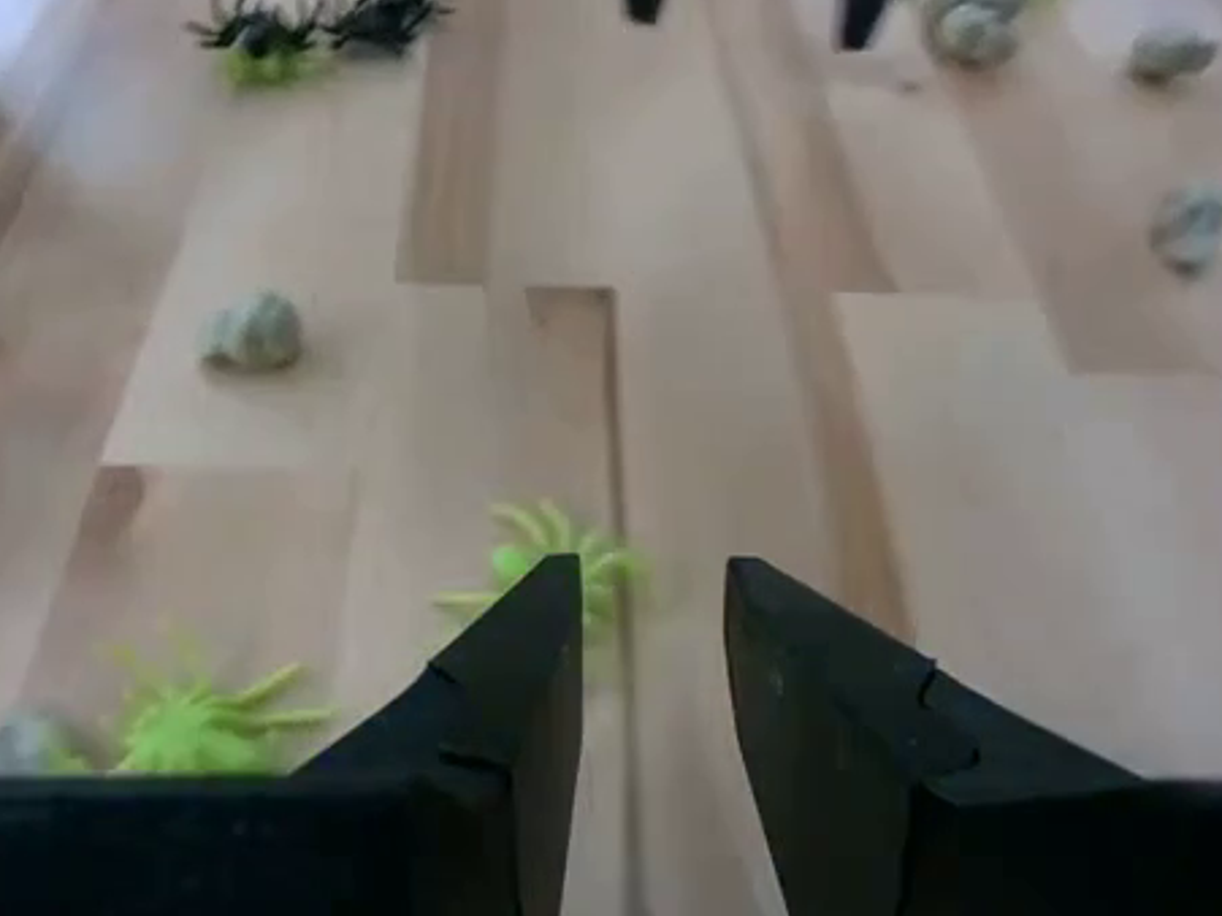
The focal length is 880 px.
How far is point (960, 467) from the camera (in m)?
0.15
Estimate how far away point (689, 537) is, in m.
0.14
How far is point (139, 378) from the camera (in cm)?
15.5
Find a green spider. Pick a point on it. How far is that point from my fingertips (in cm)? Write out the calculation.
Where the fingertips would meet: at (657, 595), depth ≈ 11.0 cm
Green spider: at (193, 730), depth ≈ 11.5 cm
Ahead = object depth − fingertip depth = 11.5 − 11.0 = 0.5 cm
Right of the fingertips ≈ -6.1 cm
Down from the fingertips ≈ 1.9 cm
Straight-line distance = √(ahead² + right² + down²) = √(0.5² + (-6.1)² + 1.9²) = 6.4 cm
